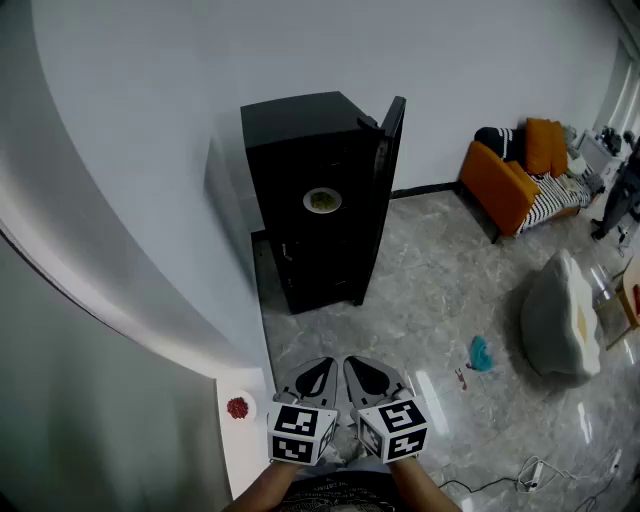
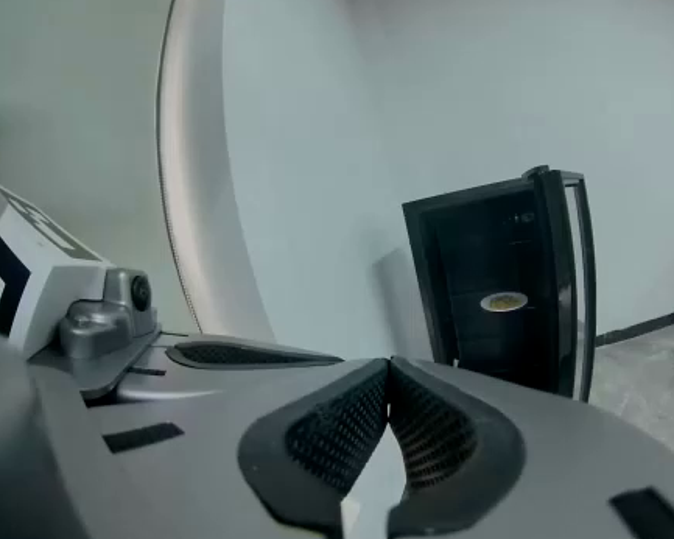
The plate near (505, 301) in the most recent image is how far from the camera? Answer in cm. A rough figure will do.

65 centimeters

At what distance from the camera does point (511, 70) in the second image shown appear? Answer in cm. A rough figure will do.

78 centimeters

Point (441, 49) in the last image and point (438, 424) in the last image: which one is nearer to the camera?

Point (438, 424) in the last image

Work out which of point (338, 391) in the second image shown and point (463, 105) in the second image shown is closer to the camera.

Point (338, 391) in the second image shown

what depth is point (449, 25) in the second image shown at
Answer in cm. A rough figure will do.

85 centimeters

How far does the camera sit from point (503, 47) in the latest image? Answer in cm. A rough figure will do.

75 centimeters

